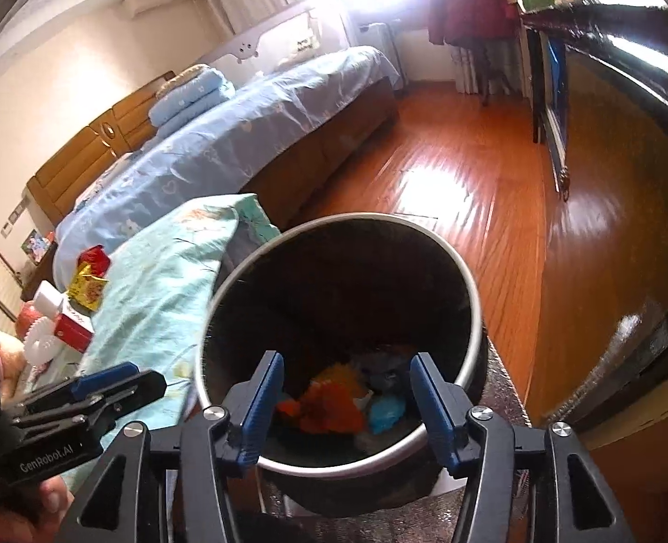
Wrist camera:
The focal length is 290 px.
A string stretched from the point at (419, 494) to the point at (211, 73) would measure 78 in.
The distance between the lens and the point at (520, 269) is 26 in.
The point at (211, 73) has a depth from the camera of 53 in.
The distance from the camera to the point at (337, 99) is 42 in.
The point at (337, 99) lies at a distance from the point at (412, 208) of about 22 in.
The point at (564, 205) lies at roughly 13 in from the camera.
